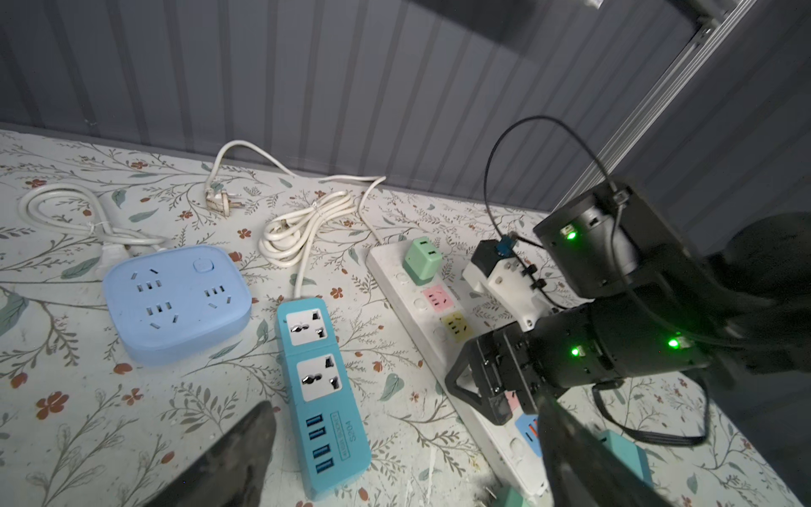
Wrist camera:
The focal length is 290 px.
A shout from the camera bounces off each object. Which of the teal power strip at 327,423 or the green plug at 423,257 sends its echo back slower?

the green plug

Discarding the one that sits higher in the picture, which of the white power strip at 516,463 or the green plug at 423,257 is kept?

the white power strip

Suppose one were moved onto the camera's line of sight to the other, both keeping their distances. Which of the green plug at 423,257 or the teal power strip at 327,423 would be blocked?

the green plug

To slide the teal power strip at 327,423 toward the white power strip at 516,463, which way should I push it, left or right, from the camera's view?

right

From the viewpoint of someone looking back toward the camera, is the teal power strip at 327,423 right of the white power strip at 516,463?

yes

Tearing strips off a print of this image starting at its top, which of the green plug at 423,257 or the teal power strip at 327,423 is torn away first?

the green plug

